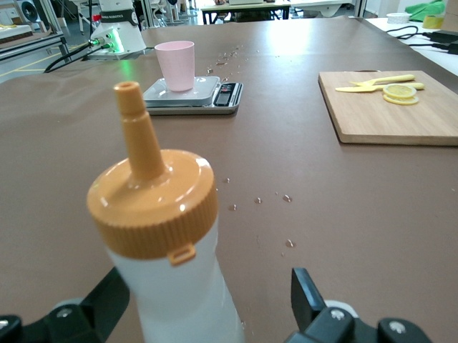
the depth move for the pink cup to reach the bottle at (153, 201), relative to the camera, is closer
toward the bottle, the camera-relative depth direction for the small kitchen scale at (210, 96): closer
